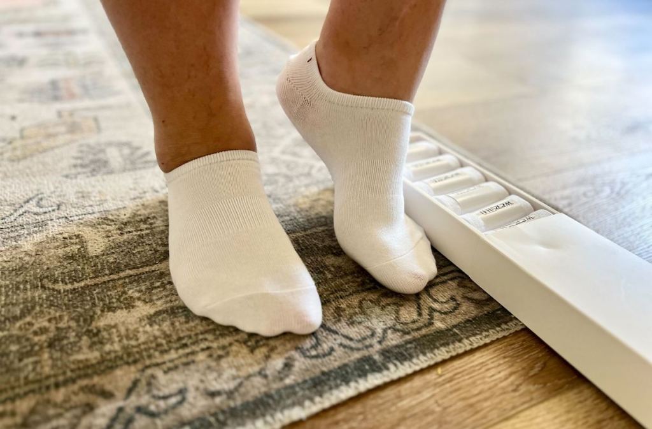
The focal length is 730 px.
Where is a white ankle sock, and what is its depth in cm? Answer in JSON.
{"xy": [360, 171], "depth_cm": 60.7}
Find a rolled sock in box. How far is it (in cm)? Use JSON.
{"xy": [473, 197], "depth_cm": 64.8}
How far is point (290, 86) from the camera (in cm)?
63.9
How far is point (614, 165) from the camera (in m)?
0.825
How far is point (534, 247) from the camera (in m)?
0.576
